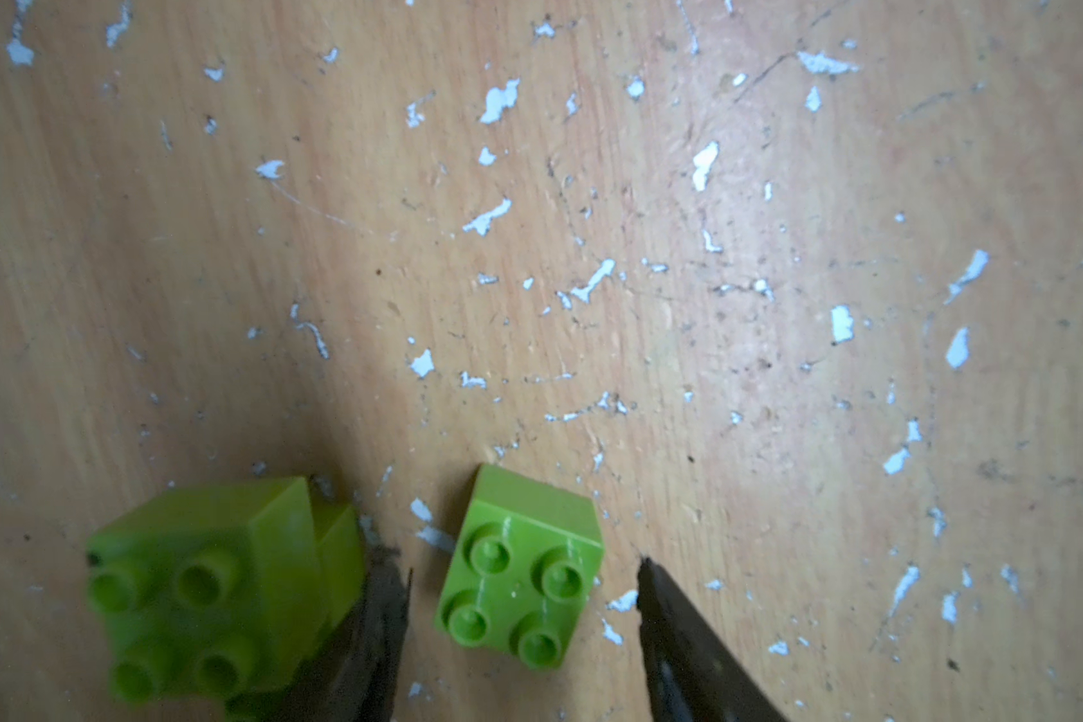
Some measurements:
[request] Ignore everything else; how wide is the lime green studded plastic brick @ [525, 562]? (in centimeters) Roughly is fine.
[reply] 3 centimeters
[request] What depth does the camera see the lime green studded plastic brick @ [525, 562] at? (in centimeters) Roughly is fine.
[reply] 9 centimeters
